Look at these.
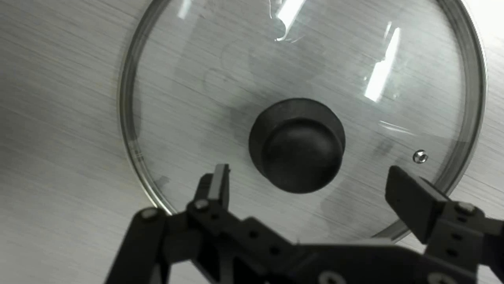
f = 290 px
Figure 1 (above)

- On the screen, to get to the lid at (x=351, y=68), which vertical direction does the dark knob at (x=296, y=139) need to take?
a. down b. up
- b.
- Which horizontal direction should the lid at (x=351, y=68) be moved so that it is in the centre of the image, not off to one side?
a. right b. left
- b.
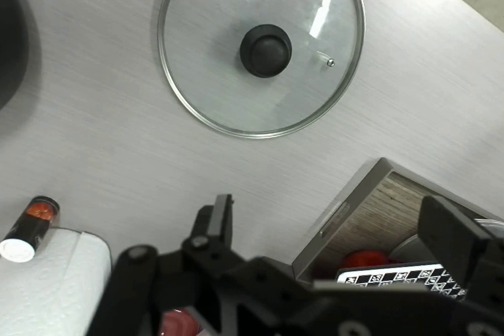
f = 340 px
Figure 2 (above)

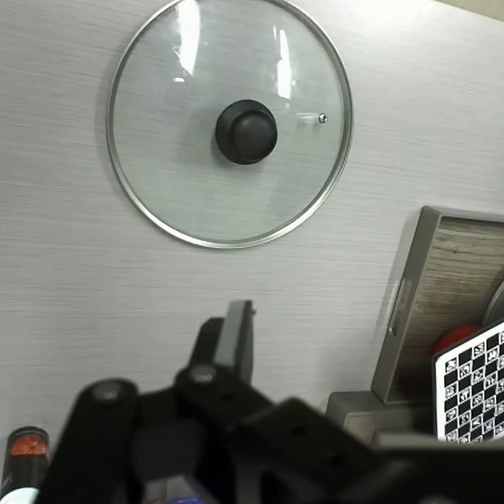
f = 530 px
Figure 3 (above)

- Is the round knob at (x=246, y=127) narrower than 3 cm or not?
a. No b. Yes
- a.
